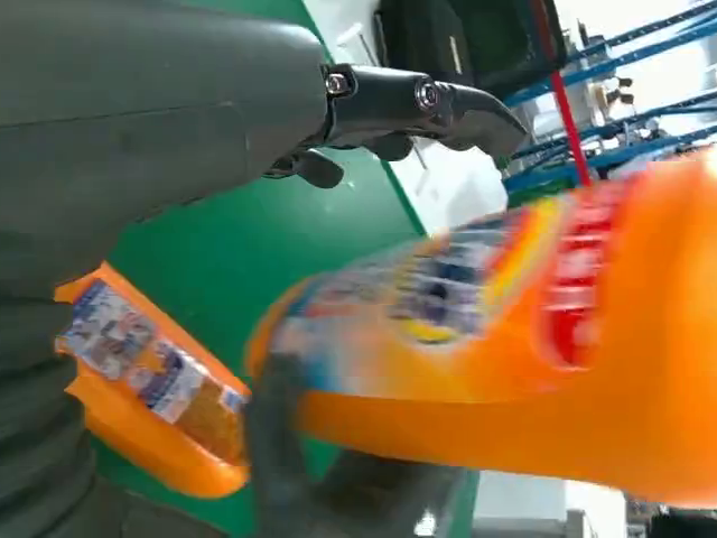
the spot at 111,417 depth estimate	12 inches.
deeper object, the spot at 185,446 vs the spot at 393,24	The spot at 393,24.
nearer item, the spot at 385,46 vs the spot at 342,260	The spot at 342,260.
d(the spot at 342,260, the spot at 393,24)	18 inches.
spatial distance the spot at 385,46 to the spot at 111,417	29 inches.
